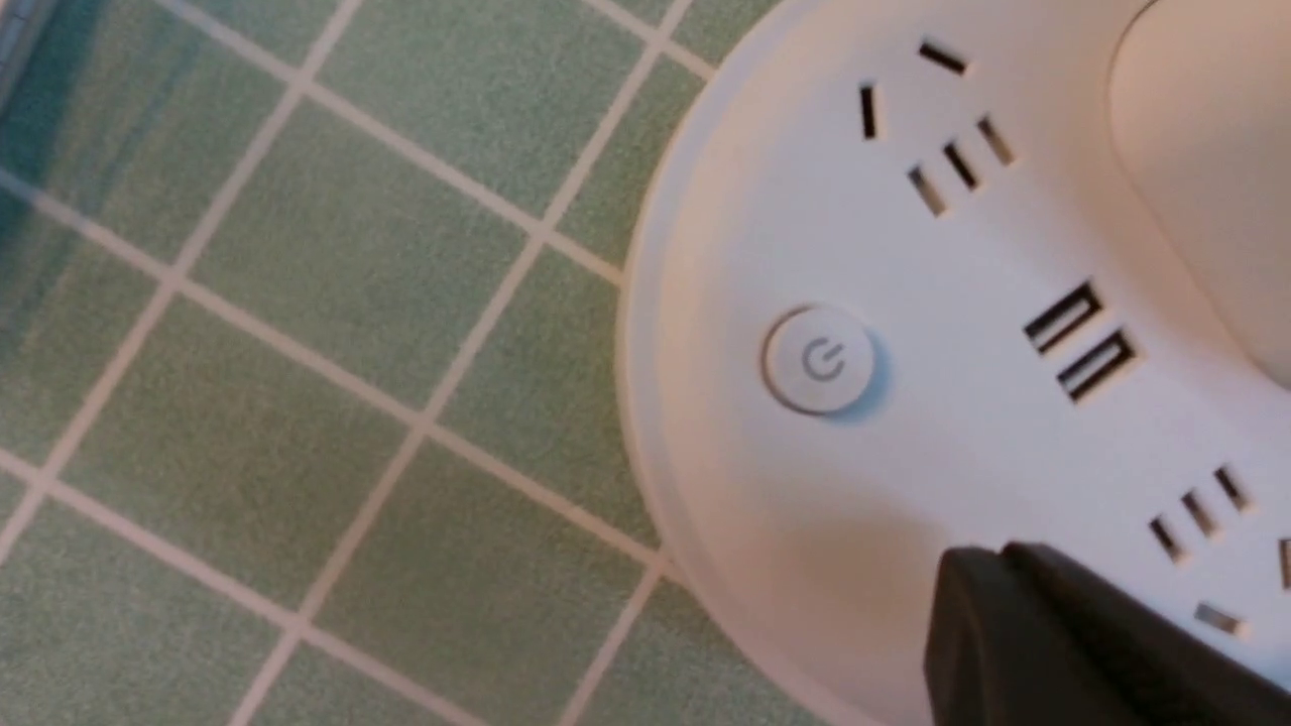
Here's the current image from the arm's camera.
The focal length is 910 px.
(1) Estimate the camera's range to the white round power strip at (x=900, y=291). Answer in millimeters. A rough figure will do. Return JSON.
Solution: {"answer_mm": 132}
